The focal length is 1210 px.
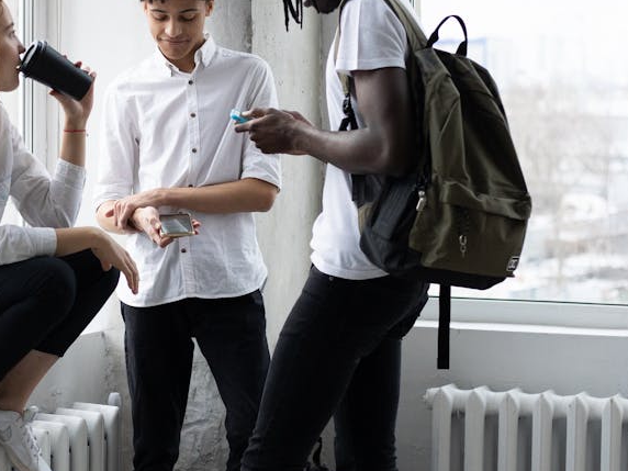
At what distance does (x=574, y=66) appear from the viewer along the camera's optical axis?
299cm

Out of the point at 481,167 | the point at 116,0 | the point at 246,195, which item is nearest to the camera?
the point at 481,167

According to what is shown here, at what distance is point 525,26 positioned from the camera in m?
3.02

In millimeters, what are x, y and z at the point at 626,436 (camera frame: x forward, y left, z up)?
(2809, -698, -450)

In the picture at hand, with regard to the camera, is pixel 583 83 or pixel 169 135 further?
pixel 583 83

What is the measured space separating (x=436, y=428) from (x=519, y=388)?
23cm

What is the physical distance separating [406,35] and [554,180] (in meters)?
1.30

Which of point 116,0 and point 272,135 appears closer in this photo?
point 272,135

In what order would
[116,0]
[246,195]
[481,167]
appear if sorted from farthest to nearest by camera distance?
[116,0] > [246,195] > [481,167]

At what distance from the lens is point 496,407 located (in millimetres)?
2804

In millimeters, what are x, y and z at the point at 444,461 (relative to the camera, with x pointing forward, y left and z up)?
(2832, -296, -518)

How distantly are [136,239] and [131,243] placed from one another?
0.02 meters

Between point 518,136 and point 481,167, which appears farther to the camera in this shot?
point 518,136

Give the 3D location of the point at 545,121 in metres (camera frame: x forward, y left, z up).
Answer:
(3.01, -0.56, 0.28)

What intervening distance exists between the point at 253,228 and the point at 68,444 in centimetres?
57

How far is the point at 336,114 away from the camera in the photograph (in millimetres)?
1944

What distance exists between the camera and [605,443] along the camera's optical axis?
2.74 meters

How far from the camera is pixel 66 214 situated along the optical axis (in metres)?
2.40

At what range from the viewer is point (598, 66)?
9.79 ft

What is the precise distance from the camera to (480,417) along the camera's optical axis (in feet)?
9.17

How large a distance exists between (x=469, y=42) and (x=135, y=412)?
4.32ft

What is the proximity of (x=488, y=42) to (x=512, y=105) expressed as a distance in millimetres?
170

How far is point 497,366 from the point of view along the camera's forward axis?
2.92 meters
